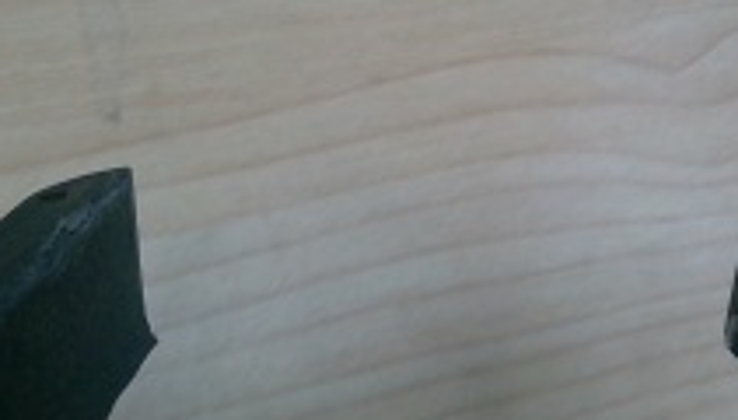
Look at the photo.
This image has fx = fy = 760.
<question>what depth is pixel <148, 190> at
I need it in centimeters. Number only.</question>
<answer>14.5</answer>
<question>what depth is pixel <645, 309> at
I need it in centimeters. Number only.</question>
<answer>13.9</answer>
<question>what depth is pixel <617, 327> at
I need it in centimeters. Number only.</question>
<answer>13.6</answer>
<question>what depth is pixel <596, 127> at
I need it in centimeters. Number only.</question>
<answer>15.8</answer>
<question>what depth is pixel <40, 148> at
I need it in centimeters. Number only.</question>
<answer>14.8</answer>
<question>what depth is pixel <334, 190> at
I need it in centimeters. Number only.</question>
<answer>14.7</answer>
